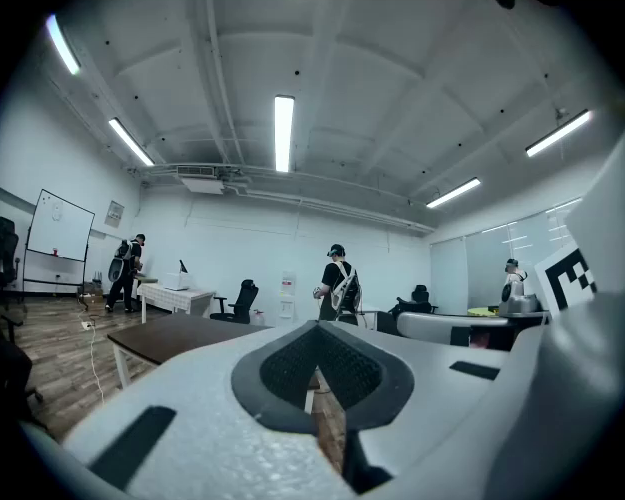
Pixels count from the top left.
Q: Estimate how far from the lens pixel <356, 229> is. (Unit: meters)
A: 3.65 meters.
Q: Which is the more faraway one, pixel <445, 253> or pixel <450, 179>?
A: Farther: pixel <445, 253>
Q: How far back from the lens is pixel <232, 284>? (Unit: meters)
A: Close to 2.86 meters.
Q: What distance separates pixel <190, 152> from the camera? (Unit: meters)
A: The depth is 2.34 meters.
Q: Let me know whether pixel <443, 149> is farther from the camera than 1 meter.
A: yes
